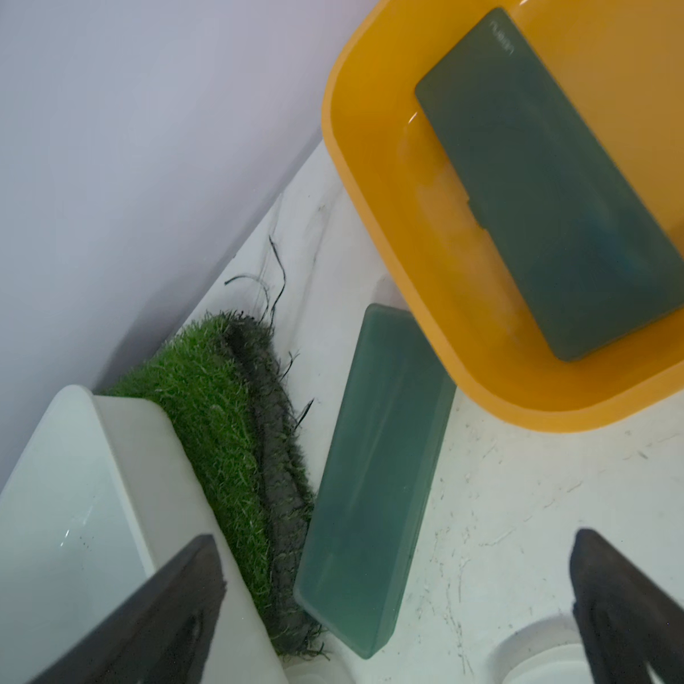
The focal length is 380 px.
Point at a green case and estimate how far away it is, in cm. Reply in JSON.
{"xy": [599, 272], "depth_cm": 18.7}
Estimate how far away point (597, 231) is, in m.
0.189
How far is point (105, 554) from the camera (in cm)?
37.8
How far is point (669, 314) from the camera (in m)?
0.177
